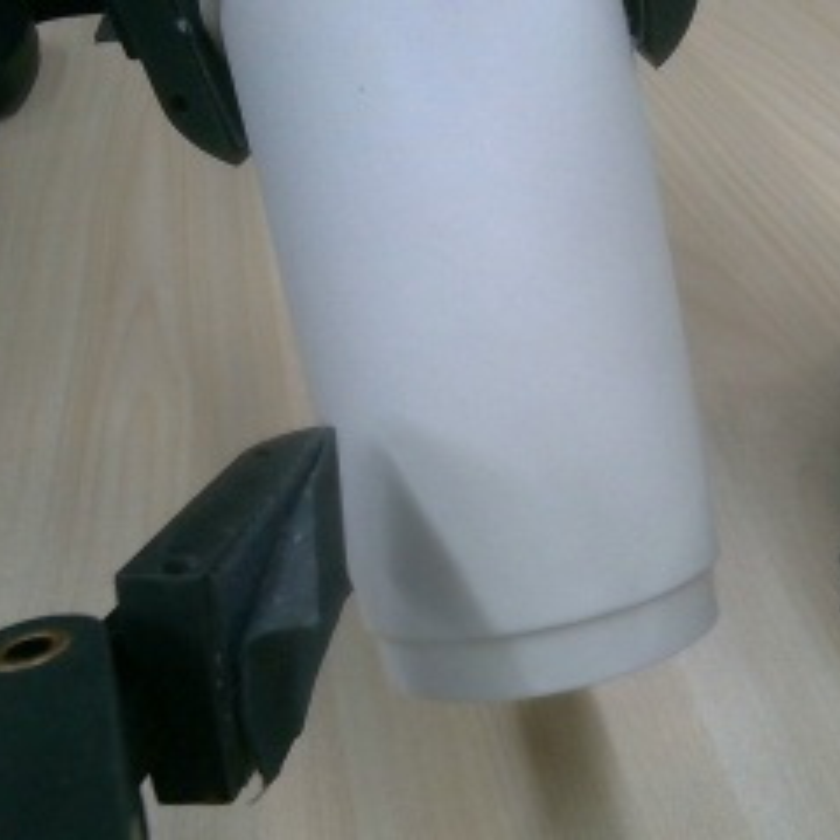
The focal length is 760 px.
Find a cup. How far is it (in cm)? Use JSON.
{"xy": [495, 313], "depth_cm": 9.8}
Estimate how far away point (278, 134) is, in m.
0.103
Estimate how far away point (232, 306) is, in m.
0.264
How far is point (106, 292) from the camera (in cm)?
27.0
